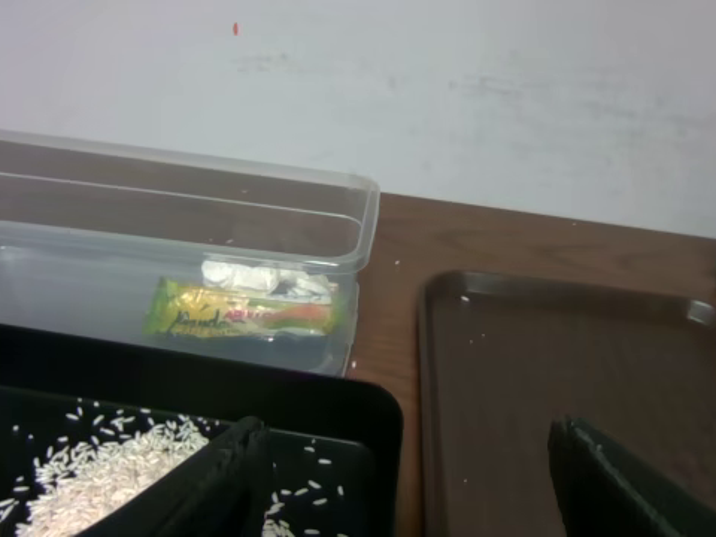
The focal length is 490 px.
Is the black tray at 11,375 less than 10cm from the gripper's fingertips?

No.

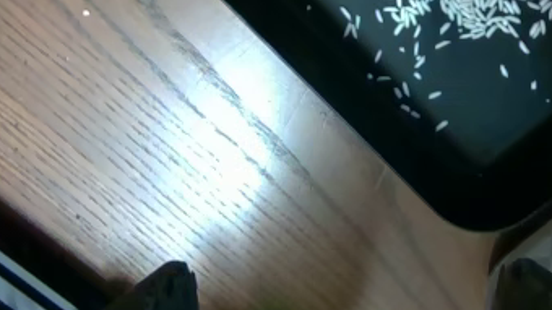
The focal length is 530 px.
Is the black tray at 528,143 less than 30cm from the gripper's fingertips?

Yes.

